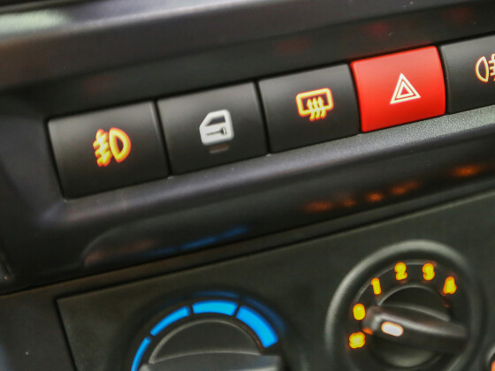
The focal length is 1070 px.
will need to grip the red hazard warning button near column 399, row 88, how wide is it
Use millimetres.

about 27 millimetres

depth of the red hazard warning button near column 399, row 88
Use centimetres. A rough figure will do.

about 33 centimetres

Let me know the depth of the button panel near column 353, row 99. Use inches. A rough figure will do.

about 13 inches

